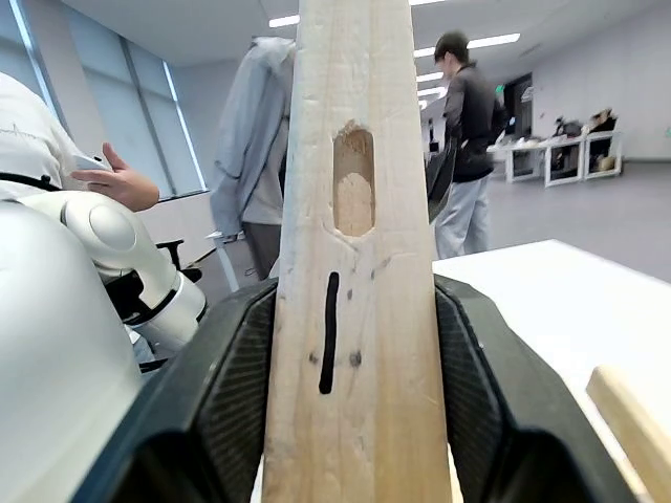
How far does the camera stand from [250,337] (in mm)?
68

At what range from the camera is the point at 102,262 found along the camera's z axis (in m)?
0.254

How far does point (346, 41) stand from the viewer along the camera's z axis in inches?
4.00

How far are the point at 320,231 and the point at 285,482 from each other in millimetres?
58

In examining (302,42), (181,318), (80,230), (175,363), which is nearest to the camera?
(175,363)

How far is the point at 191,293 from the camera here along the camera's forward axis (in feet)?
1.083

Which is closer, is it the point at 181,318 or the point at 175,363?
the point at 175,363

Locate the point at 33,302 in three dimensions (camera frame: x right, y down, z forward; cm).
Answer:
(-18.1, 2.0, 18.2)

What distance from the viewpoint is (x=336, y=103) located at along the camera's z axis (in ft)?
0.310

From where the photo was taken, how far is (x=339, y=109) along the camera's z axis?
93mm

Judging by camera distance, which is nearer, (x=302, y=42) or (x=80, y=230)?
(x=302, y=42)

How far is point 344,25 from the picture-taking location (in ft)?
0.341

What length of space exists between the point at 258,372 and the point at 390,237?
0.149 feet

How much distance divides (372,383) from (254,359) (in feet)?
0.089

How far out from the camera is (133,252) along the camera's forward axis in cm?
27.7

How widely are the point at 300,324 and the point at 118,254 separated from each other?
0.853ft

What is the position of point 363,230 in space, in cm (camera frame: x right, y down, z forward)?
(0.4, -1.0, 8.5)

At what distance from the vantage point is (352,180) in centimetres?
8.9

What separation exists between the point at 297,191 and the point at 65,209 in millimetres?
251

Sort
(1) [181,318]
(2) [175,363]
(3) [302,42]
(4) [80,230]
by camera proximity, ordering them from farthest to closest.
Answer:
1. (1) [181,318]
2. (4) [80,230]
3. (3) [302,42]
4. (2) [175,363]

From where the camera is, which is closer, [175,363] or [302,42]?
[175,363]

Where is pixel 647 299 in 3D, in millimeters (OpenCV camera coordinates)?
(504, 54, 532)

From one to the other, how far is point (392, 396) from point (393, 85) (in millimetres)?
87
